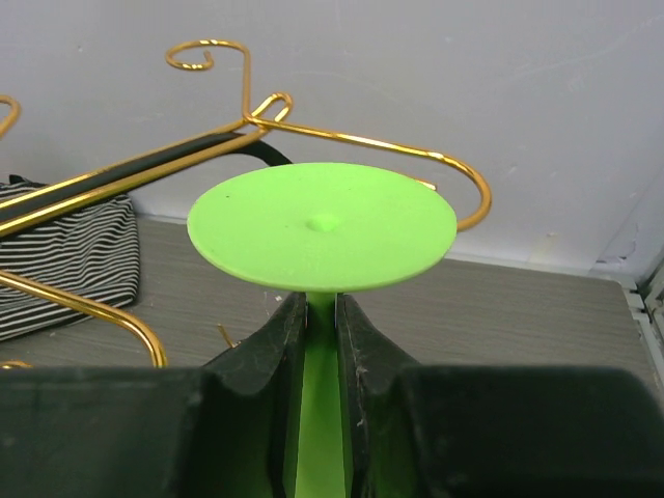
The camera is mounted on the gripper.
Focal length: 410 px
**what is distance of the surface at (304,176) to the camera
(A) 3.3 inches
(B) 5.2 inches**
(B)

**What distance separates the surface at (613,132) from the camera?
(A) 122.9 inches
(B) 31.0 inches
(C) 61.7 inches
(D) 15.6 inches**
(D)

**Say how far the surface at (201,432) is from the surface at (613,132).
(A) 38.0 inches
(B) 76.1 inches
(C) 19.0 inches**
(C)

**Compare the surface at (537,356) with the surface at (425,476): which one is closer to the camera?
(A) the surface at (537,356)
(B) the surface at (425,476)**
(B)

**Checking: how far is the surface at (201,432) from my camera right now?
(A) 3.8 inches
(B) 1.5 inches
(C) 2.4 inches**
(B)

